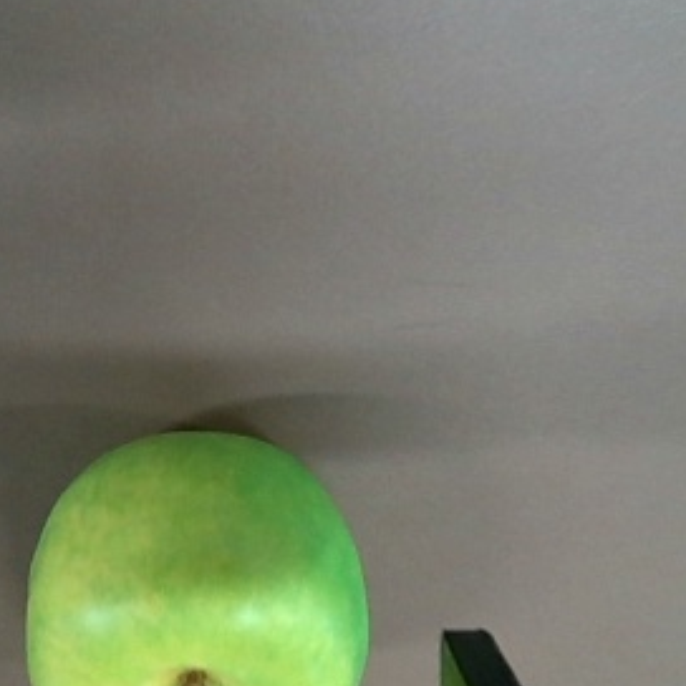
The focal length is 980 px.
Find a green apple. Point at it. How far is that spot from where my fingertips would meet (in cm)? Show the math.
Where the fingertips would meet: at (153, 651), depth ≈ 16.4 cm
Green apple: at (197, 601), depth ≈ 20.7 cm
Forward = object depth - fingertip depth = 20.7 - 16.4 = 4.3 cm
Right of the fingertips ≈ 0.7 cm
Down from the fingertips ≈ 0.5 cm
Total distance = sqrt(forward^2 + right^2 + down^2) = sqrt(4.3^2 + 0.7^2 + 0.5^2) = 4.4 cm
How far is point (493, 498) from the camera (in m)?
0.266
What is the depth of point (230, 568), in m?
0.210
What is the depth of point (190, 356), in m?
0.252
